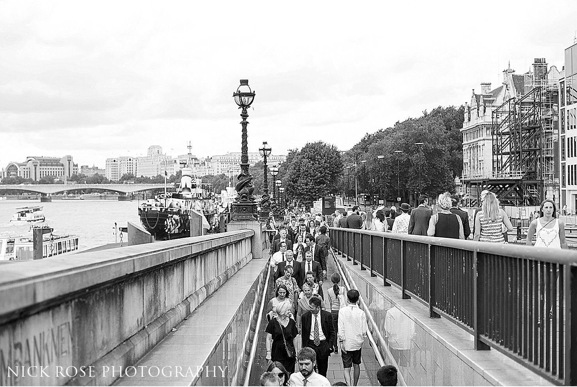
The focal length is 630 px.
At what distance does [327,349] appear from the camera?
371 inches

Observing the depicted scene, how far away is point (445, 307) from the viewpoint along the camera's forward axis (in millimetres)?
6784

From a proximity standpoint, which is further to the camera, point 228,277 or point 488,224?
point 228,277

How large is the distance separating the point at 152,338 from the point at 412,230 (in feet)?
23.4

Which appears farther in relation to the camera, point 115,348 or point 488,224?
point 488,224

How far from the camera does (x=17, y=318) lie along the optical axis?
279cm

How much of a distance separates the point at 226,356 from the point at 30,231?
60.3 m

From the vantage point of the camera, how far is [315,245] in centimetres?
1685

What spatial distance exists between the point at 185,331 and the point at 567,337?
3.23 m

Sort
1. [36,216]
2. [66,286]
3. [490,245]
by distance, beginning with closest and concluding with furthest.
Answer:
1. [66,286]
2. [490,245]
3. [36,216]

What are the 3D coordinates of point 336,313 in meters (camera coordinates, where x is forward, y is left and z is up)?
(10.71, -0.82, -2.03)

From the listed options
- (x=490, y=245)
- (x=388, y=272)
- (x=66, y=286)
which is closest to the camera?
(x=66, y=286)

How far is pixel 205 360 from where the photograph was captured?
4660 millimetres

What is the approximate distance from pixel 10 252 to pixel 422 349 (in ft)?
140

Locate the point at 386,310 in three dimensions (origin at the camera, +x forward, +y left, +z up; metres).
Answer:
(10.18, -1.57, -1.88)

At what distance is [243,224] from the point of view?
19.2 metres

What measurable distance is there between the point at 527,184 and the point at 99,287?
78.1 m

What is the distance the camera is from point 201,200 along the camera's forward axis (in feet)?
242

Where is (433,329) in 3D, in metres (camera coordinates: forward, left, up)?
(6.45, -1.48, -1.39)

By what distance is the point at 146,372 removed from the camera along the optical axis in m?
4.26

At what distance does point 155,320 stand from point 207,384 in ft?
2.59

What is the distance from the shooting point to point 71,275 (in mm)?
3187

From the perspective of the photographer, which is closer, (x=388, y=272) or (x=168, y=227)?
(x=388, y=272)
